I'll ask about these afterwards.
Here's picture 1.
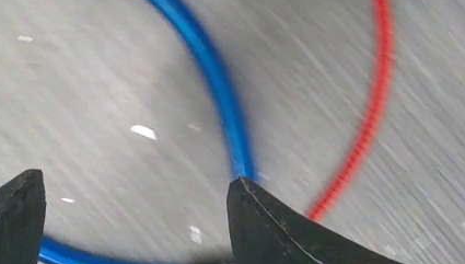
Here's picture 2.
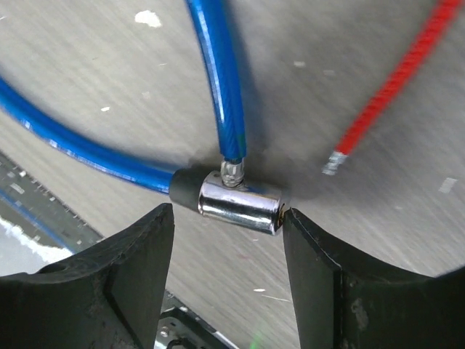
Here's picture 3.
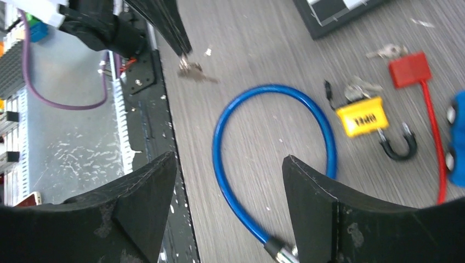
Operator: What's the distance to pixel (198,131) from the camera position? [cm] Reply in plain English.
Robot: I'd say 39.2 centimeters.
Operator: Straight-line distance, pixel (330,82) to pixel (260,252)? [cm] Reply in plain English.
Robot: Estimated: 24.7 centimeters.
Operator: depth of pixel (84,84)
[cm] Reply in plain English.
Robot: Pixel (84,84) sits about 54.4 centimeters away.
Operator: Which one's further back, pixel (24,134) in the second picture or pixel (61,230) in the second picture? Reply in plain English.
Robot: Farther: pixel (61,230) in the second picture
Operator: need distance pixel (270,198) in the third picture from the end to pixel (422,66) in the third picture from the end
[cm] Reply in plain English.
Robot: About 15.1 centimeters, straight-line.
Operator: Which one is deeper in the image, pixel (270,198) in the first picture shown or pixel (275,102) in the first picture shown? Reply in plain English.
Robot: Pixel (275,102) in the first picture shown sits farther back.
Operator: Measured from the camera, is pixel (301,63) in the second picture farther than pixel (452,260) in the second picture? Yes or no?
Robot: No
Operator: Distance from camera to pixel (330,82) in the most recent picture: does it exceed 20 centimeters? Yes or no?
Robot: Yes
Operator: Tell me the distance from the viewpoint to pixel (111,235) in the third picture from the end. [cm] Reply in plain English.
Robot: About 26.9 centimeters.
